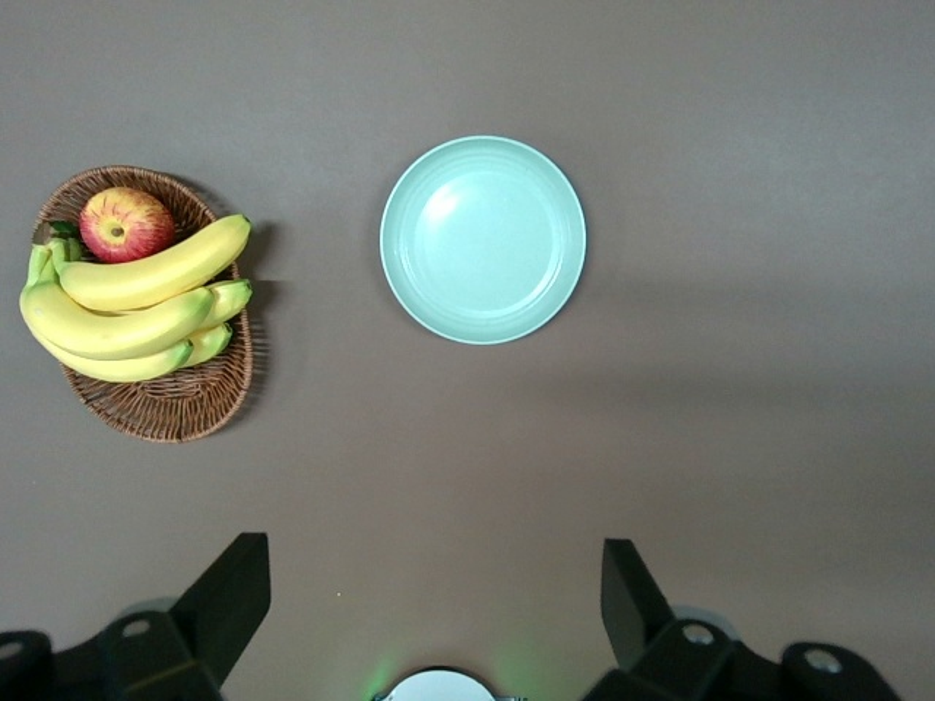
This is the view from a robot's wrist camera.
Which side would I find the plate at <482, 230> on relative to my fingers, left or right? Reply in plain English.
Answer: Right, as far as I can tell.
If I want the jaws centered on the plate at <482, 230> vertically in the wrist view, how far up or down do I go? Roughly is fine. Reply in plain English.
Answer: Jog 6 inches up.
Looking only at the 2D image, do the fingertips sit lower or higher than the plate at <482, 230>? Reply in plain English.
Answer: The fingertips are lower in the 2D image.
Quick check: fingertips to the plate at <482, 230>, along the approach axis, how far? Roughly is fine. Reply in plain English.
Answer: 16 inches or so.
